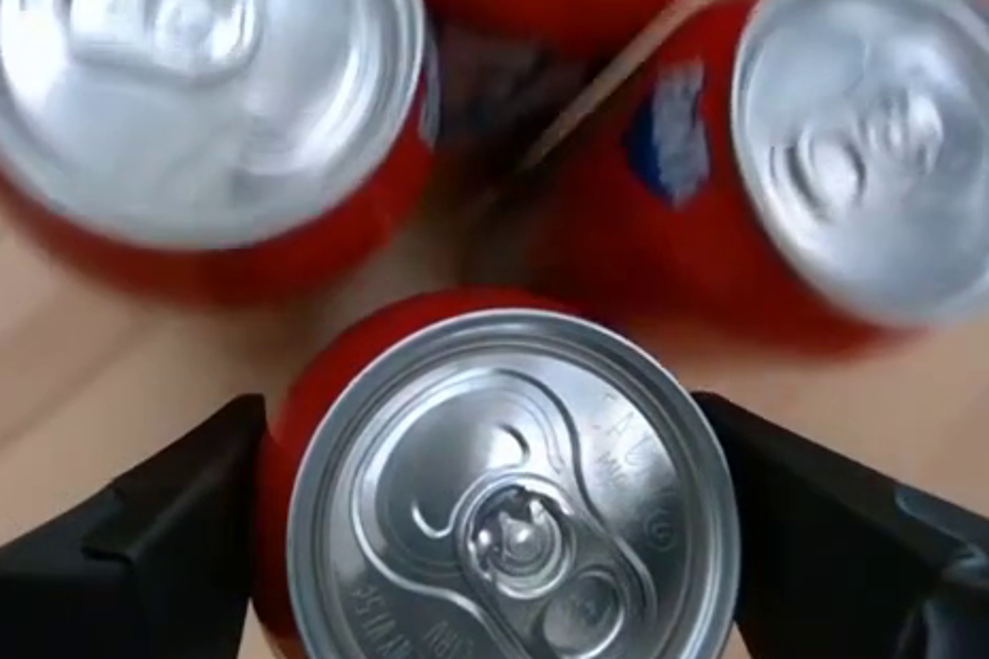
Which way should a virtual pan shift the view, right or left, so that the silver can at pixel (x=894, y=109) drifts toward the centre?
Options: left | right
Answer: right
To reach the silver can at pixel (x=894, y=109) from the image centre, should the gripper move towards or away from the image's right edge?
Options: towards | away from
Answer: towards
